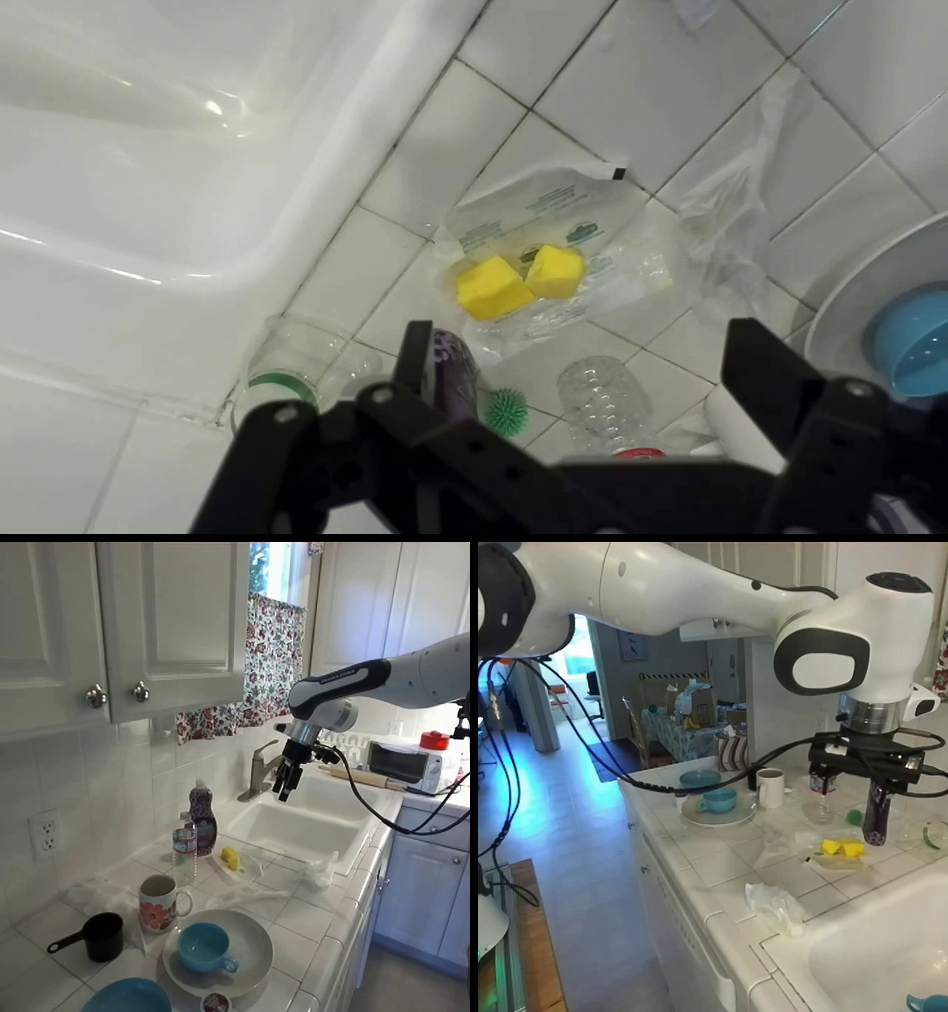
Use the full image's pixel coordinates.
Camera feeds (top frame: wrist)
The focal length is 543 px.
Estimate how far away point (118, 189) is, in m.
0.386
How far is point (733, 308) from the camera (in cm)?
44.1
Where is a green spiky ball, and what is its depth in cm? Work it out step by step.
Location: (507, 413)
Opposite edges: (486, 409), (528, 417)
Size in the image = √((528 − 486)² + (417 − 409)²) = 43 px
Real size ≈ 3.6 cm
Depth = focal length × real size ÷ size in the image = 543 × 3.6 ÷ 43 = 45.5 cm
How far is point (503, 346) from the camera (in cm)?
40.4
